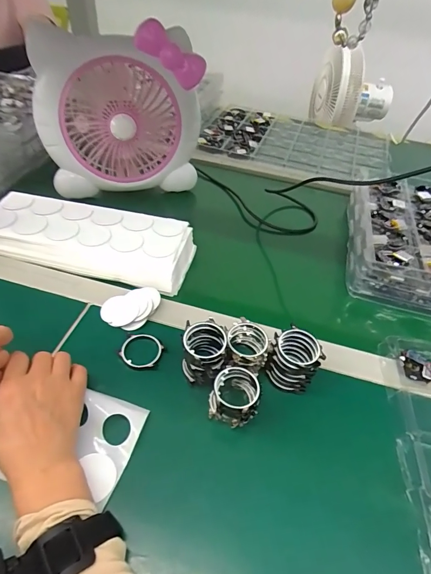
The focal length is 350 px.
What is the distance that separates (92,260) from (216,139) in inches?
19.10

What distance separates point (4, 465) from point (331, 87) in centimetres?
115.7

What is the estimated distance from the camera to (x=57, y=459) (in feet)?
0.959

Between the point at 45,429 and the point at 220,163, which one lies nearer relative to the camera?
the point at 45,429

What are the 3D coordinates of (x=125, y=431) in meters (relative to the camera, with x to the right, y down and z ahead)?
(-0.089, 0.143, 0.350)

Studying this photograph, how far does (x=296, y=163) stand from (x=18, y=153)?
0.557 meters

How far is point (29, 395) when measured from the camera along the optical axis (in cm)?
31.3

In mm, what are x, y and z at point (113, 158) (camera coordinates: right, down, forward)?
(-186, -234, 646)

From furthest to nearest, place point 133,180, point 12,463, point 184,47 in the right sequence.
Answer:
point 133,180, point 184,47, point 12,463

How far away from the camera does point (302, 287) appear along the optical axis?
65.4 centimetres

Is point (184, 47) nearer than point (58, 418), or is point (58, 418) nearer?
point (58, 418)

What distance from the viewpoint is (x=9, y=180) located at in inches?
23.39

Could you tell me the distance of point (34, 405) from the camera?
310 millimetres

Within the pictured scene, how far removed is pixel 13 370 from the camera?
0.331 metres

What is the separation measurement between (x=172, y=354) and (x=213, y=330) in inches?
2.57

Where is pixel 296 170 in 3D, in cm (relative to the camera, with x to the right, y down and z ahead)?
(17.8, -25.7, 77.8)

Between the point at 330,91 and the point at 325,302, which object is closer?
the point at 325,302

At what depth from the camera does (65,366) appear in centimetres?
35.9

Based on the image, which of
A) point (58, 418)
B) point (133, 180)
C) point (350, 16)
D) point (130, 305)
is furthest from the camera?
point (133, 180)

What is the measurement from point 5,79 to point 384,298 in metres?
0.842

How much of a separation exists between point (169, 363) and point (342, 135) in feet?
2.522

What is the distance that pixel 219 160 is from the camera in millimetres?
770

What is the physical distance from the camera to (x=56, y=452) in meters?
0.296
